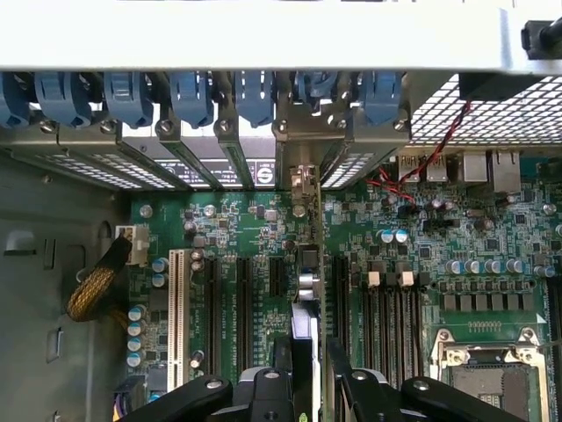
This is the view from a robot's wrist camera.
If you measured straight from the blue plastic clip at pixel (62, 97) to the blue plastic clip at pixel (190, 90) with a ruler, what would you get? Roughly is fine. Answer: 39 millimeters
